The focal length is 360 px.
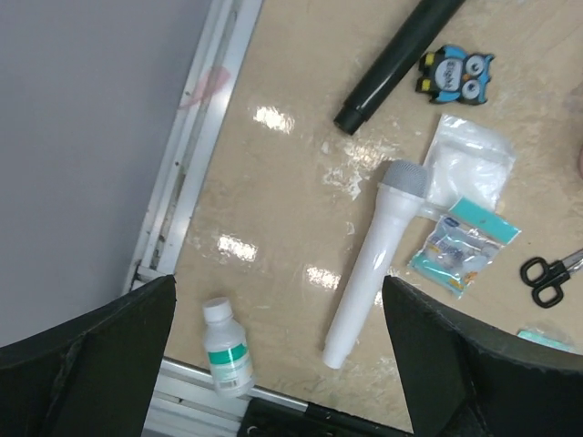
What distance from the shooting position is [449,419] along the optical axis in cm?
8.5

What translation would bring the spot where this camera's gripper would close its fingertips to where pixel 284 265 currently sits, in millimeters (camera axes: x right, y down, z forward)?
(-6, 24, 248)

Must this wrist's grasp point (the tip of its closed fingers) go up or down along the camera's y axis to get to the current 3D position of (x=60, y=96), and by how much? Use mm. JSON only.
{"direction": "up", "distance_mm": 99}

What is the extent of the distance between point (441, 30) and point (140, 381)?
40.3 cm

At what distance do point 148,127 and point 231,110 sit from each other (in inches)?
3.34

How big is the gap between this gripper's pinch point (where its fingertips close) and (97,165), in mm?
207

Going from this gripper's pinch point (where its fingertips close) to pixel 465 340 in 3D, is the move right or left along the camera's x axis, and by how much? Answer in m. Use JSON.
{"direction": "right", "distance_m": 0.046}

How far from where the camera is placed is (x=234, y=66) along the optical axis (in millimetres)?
366

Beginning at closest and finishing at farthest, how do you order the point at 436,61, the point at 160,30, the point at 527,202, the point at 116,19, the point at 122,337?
the point at 122,337 < the point at 116,19 < the point at 160,30 < the point at 436,61 < the point at 527,202

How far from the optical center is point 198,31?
36.0cm

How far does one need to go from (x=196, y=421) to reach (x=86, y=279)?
0.215m

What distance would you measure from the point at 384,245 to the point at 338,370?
167 millimetres

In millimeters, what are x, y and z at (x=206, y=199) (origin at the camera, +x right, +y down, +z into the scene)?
(-98, -23, 384)

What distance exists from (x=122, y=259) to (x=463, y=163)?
0.381 m

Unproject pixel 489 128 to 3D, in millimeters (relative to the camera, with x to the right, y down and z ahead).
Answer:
(205, -99, 375)

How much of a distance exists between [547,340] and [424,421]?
41.7cm

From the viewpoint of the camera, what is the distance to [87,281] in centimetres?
33.2

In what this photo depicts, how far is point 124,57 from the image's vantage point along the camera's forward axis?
258 millimetres

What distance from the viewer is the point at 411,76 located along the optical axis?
36.7 centimetres

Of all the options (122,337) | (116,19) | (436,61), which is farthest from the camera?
(436,61)

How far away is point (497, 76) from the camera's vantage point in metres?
0.369

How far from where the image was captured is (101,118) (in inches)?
10.14

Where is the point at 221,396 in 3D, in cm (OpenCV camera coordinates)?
(-8.0, 18.5, 37.3)

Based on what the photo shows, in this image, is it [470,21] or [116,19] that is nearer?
[116,19]

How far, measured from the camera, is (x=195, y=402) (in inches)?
16.24

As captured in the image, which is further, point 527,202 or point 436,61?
point 527,202

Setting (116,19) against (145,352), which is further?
(116,19)
